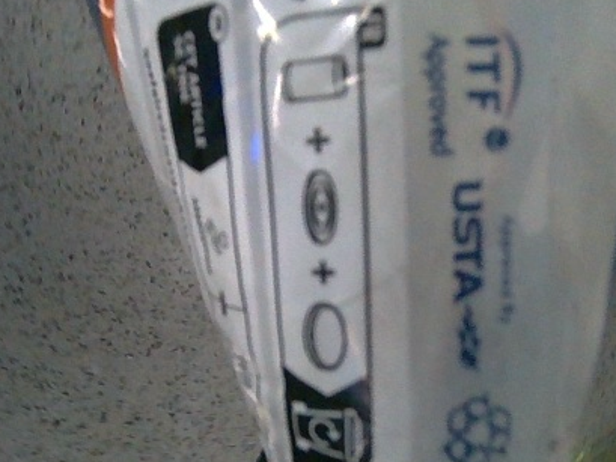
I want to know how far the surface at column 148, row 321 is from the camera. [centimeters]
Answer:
23.9 cm
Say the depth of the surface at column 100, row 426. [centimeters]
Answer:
23.1 cm
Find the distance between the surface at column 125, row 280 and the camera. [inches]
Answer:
9.4 in
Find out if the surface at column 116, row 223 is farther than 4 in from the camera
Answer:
yes
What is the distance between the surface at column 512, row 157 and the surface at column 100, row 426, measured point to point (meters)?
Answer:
0.217 m
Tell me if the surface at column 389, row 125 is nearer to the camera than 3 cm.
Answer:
no
